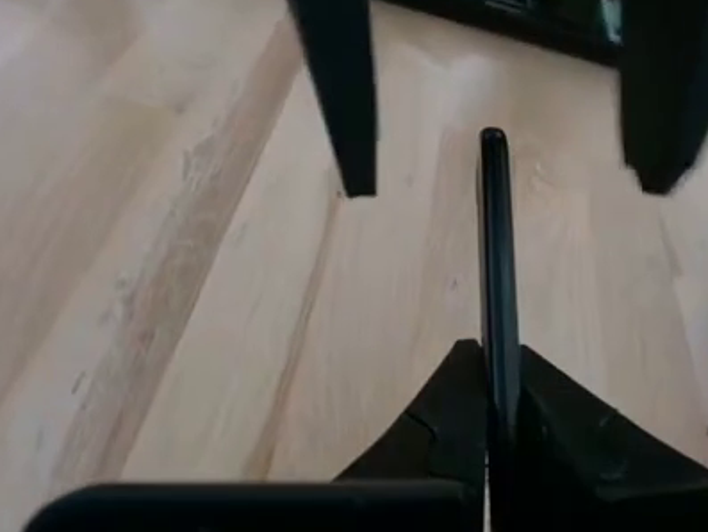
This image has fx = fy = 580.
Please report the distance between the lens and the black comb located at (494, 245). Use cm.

9 cm

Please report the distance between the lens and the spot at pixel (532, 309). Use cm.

28 cm

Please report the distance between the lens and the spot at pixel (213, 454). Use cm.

21 cm

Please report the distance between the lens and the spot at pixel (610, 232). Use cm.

32 cm

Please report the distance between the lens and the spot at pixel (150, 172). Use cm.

29 cm

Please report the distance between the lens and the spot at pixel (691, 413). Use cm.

25 cm

